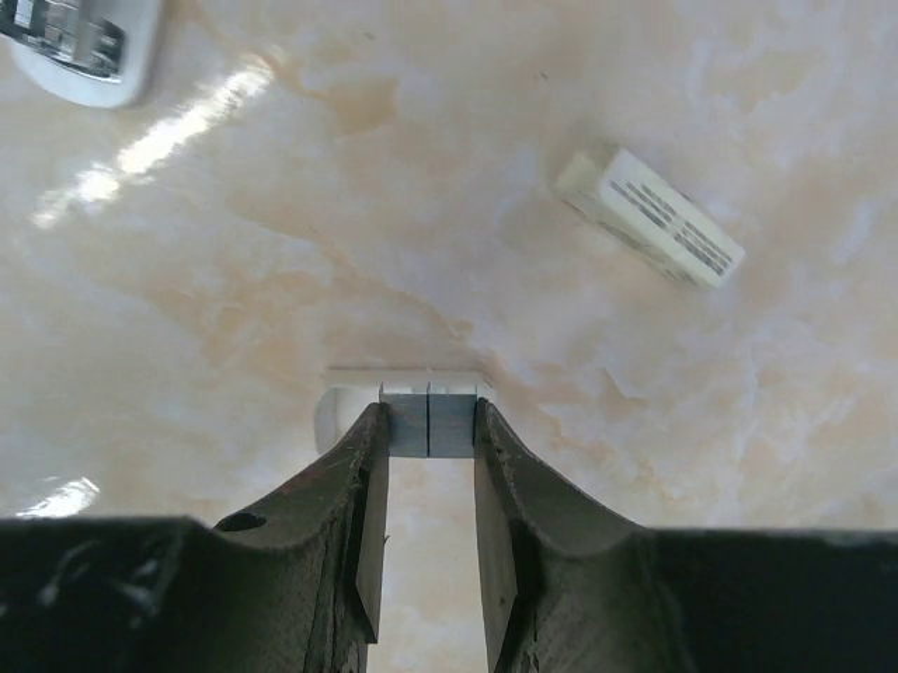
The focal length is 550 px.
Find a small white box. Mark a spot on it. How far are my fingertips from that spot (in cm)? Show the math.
Where the fingertips would meet: pixel (435, 415), depth ≈ 14.9 cm
Small white box: pixel (609, 185), depth ≈ 15.1 cm
Ahead = object depth - fingertip depth = 15.1 - 14.9 = 0.2 cm
Right of the fingertips ≈ 4.8 cm
Down from the fingertips ≈ -6.3 cm
Distance = √(ahead² + right² + down²) = √(0.2² + 4.8² + (-6.3)²) = 7.9 cm
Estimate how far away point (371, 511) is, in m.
0.10
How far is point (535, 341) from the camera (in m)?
0.20
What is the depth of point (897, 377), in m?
0.24
